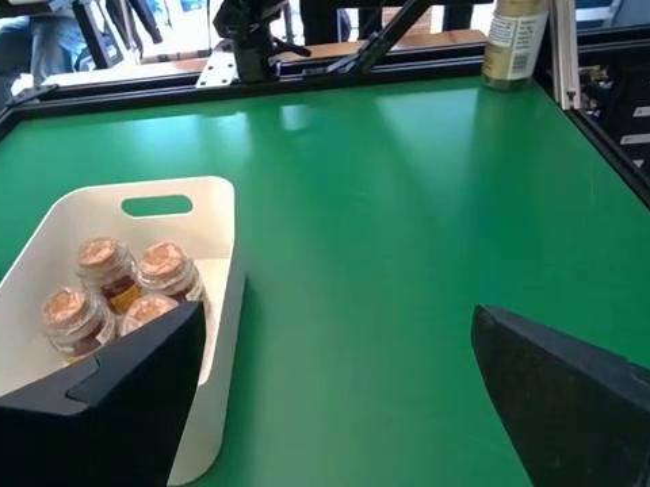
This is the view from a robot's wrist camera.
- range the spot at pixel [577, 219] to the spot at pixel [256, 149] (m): 0.327
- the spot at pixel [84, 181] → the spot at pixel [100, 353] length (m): 0.484
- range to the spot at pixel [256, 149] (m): 0.504
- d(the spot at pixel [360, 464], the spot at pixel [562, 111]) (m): 0.455
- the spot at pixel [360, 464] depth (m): 0.246
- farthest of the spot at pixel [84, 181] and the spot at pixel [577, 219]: spot at pixel [84, 181]
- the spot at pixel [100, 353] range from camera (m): 0.073
